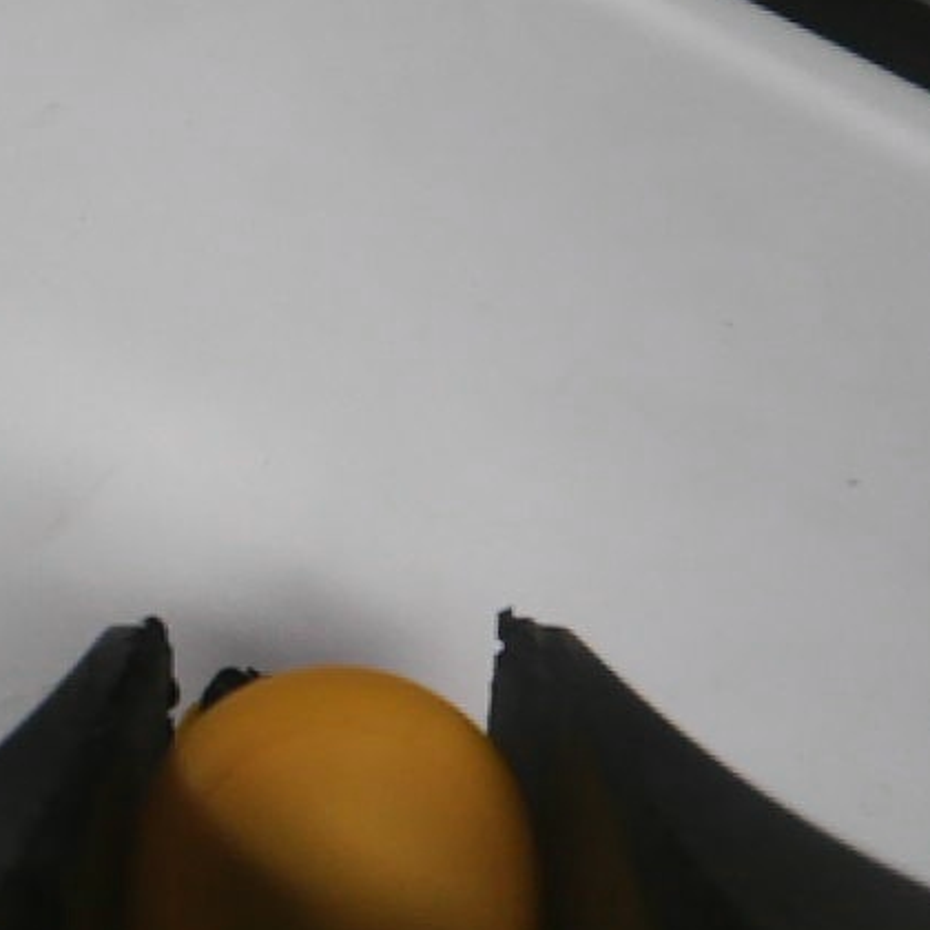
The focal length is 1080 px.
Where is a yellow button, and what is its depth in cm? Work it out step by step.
Pixel: (337, 844)
Opposite edges: (140, 849), (530, 849)
Span in the image = 530 − 140 = 390 px
Physical span ≈ 3.8 cm
Depth = focal length × physical span / span in the image = 1080 × 3.8 / 390 = 10.5 cm
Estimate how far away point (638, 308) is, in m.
0.21
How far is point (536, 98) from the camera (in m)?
0.22
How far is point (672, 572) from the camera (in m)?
0.20
